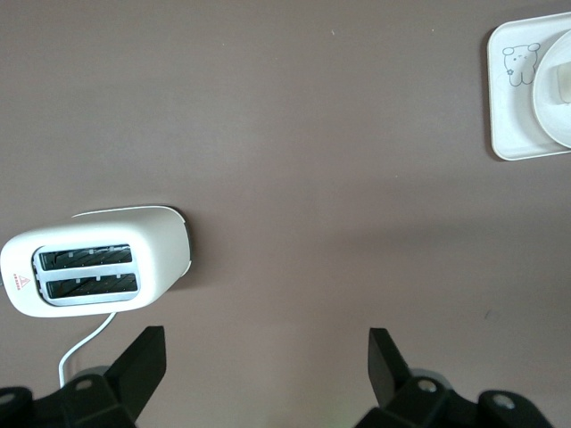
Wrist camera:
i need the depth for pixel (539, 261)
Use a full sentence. From the lens, pixel (539, 261) is about 0.625 m away.
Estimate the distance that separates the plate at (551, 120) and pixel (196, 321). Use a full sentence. Between the plate at (551, 120) and pixel (196, 321), the distance is 0.721 m.
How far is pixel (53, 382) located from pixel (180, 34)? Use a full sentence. The straight-line distance between pixel (53, 382) and pixel (180, 34) is 0.700 m.
